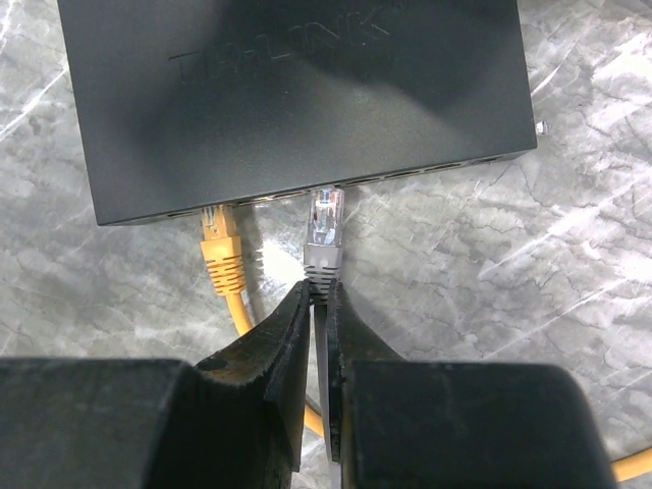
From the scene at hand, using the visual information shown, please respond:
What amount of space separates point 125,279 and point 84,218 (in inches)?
1.34

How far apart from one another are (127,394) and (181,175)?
12.6cm

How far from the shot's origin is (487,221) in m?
0.153

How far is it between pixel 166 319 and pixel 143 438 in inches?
6.25

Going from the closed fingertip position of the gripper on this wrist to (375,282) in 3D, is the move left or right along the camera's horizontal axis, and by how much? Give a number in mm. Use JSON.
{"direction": "right", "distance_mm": 22}

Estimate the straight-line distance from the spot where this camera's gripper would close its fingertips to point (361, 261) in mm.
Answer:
23

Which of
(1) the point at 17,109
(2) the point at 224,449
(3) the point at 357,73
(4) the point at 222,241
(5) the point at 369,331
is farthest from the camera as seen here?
(1) the point at 17,109

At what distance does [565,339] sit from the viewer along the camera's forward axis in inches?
5.98

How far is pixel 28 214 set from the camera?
185mm

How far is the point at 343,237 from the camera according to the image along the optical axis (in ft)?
0.533

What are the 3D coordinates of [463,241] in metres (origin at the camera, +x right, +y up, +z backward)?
(0.050, 0.000, -0.155)

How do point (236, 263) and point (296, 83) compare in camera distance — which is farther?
point (236, 263)

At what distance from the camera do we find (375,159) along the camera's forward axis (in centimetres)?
13.7

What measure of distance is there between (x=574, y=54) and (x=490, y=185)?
2.18 inches

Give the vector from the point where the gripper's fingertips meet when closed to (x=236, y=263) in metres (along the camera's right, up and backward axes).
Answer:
(-0.033, 0.010, -0.011)

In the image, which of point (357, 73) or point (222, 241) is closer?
point (357, 73)

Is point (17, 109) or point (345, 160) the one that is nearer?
point (345, 160)

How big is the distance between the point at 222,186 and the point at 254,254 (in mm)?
35

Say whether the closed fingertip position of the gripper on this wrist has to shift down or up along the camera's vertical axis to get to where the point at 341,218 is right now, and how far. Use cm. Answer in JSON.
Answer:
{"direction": "up", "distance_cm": 2.7}

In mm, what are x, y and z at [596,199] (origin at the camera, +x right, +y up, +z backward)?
(97, 16, -147)

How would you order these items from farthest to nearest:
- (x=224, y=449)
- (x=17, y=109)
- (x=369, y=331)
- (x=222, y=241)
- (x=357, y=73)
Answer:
(x=17, y=109) → (x=222, y=241) → (x=357, y=73) → (x=369, y=331) → (x=224, y=449)

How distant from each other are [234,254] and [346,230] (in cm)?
4.5

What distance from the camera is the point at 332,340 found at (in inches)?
3.55

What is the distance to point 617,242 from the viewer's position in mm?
147

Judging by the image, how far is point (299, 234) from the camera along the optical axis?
0.165m

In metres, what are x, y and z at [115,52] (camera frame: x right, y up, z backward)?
(-0.080, 0.070, -0.146)

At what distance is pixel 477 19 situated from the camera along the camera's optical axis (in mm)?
127
